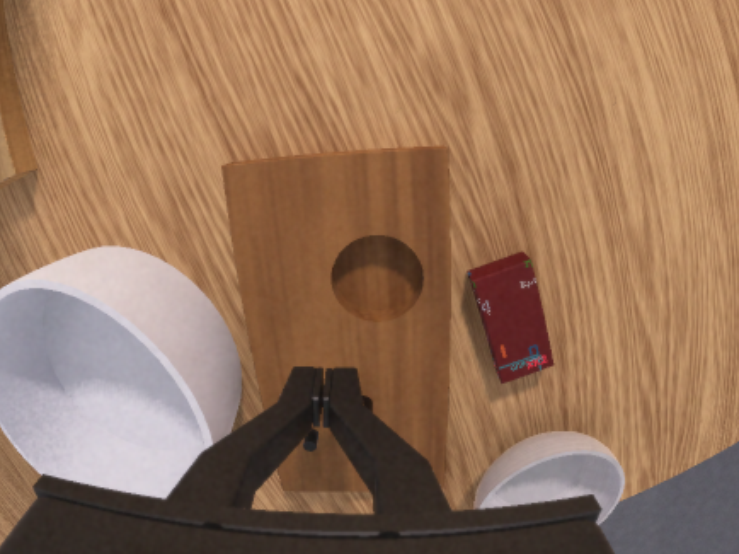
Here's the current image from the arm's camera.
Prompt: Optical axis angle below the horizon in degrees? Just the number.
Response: 70

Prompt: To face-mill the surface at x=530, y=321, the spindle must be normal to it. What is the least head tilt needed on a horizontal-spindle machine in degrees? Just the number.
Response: 90

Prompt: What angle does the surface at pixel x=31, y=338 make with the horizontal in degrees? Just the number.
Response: 85

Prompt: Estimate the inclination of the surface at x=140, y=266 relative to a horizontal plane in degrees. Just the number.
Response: 85

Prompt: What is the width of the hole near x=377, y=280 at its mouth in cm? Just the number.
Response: 3.7

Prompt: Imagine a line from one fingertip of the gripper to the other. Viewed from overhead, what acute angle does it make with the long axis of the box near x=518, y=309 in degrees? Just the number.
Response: 68

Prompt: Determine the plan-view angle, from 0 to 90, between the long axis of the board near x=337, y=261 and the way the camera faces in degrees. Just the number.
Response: 7

